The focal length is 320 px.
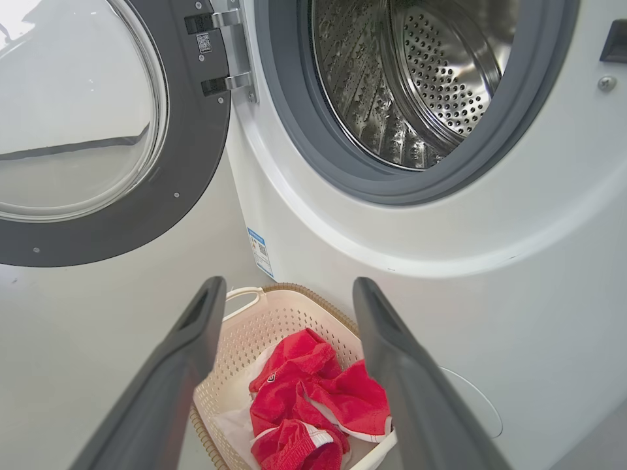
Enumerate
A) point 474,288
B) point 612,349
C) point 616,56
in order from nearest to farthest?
point 616,56
point 612,349
point 474,288

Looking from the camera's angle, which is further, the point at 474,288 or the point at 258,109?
the point at 258,109

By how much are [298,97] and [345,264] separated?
24.1cm

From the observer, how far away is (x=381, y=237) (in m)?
0.41

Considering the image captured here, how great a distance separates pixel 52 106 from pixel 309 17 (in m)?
0.34

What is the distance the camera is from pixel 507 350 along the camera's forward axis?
12.41 inches

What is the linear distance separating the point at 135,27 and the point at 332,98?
10.69 inches

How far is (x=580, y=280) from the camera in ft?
0.79

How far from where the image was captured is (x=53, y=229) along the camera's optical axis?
414 mm

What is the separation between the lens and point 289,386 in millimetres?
425

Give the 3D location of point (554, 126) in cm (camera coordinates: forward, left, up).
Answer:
(23.4, -16.2, 7.2)

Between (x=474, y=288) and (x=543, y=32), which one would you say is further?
(x=474, y=288)

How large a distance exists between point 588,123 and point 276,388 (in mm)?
416

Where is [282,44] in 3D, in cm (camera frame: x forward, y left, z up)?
(42.3, 4.1, 24.3)

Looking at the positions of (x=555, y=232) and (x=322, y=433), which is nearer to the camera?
(x=555, y=232)

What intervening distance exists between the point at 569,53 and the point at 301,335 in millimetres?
416

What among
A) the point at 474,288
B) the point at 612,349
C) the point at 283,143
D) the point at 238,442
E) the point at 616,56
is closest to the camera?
the point at 616,56

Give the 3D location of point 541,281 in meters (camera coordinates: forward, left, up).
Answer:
(0.263, -0.177, -0.036)

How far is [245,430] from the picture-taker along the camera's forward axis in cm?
40.1

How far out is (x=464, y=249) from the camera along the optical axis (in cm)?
32.1

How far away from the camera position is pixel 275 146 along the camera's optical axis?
49.6 centimetres

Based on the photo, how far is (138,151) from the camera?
16.79 inches

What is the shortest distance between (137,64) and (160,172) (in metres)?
0.14
